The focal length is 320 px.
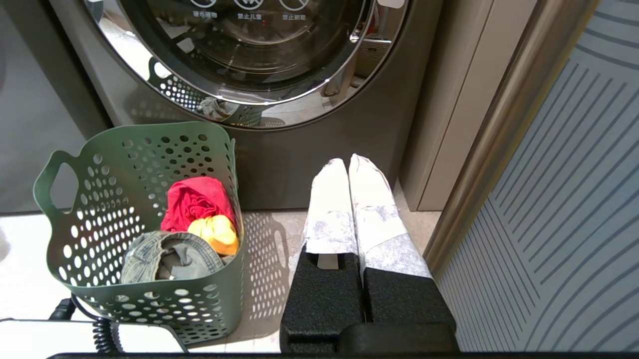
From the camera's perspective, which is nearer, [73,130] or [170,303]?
[170,303]

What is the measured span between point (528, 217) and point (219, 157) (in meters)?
0.587

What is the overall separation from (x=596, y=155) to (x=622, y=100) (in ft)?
0.137

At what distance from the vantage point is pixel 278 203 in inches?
33.74

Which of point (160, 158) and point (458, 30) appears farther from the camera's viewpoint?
point (160, 158)

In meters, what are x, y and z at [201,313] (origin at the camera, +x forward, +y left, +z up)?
(0.512, 0.187, -0.218)

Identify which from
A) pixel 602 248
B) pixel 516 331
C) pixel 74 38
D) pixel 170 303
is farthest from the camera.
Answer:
pixel 74 38

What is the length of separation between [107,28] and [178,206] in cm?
36.5

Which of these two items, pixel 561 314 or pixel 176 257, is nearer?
pixel 561 314

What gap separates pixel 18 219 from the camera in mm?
840

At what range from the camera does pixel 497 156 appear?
0.342 meters

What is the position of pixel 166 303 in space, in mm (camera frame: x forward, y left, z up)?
(459, 218, -180)

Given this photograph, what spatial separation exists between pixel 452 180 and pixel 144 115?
72.5cm

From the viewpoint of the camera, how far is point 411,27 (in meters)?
0.562

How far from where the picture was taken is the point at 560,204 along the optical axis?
10.86 inches

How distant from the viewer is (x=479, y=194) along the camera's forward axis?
1.239ft

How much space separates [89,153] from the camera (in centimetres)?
60.1

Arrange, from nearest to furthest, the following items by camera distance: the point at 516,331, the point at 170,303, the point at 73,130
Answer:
the point at 516,331
the point at 170,303
the point at 73,130

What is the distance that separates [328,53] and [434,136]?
30.5cm

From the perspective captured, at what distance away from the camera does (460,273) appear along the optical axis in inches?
17.96

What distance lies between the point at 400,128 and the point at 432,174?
156 mm

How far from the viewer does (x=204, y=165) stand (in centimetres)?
73.1

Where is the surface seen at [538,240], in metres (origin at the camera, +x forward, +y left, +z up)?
(0.303, -0.210, -0.059)
